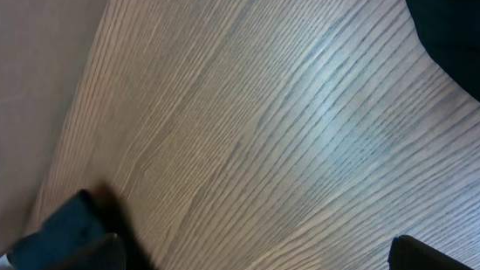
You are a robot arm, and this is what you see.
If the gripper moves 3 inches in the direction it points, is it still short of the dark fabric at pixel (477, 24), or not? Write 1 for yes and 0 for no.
1
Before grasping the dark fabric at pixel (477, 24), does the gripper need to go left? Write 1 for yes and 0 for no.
0
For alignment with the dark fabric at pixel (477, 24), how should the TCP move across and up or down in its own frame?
6.7 inches right, 2.6 inches up
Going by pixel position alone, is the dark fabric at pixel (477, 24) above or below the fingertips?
above
